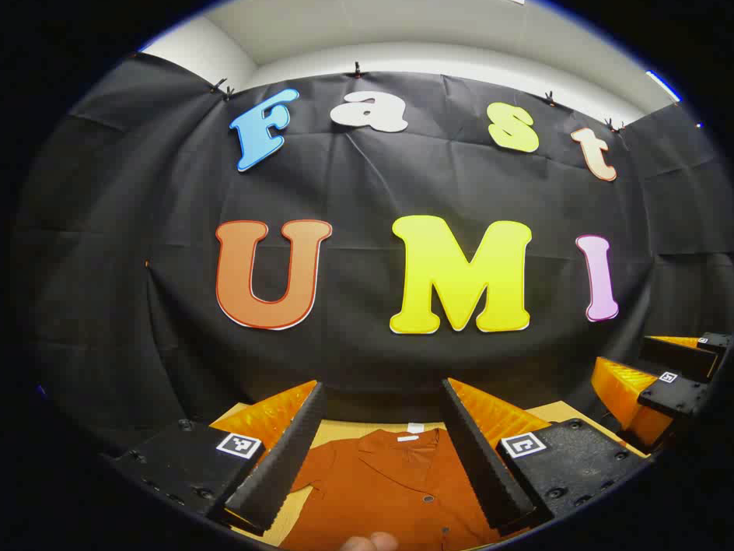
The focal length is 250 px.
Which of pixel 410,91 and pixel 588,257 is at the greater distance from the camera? pixel 410,91
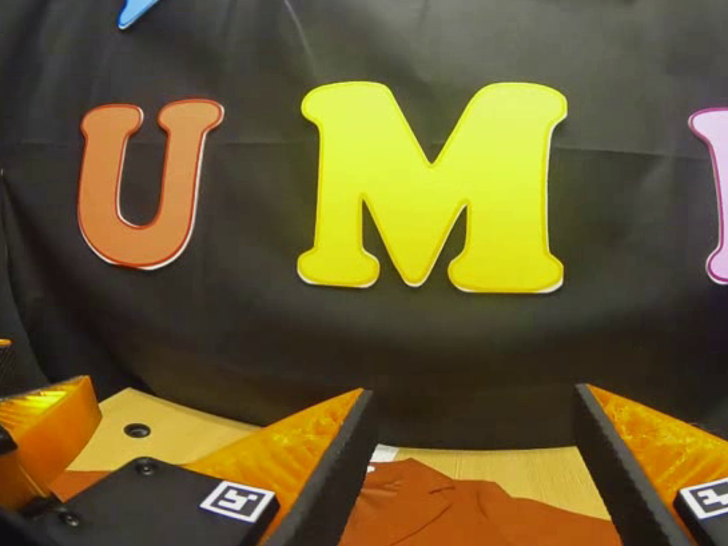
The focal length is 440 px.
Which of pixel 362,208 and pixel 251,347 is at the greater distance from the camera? pixel 251,347
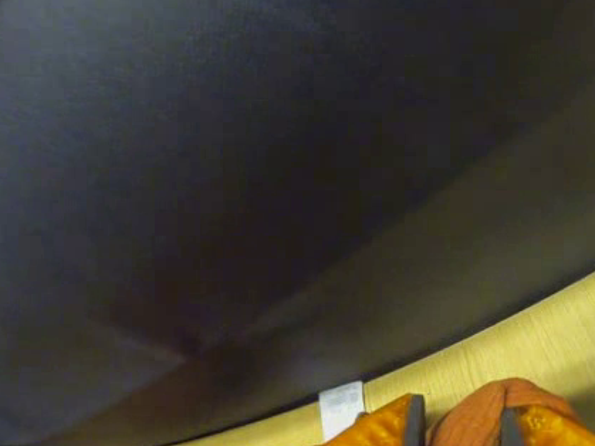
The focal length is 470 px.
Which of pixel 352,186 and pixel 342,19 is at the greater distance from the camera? pixel 352,186
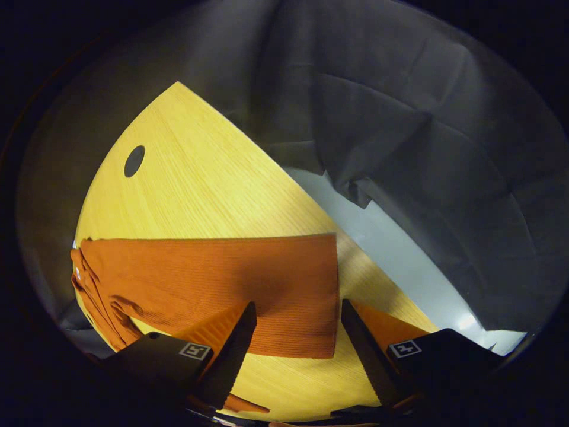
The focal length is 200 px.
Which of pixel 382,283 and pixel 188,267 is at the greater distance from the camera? pixel 188,267
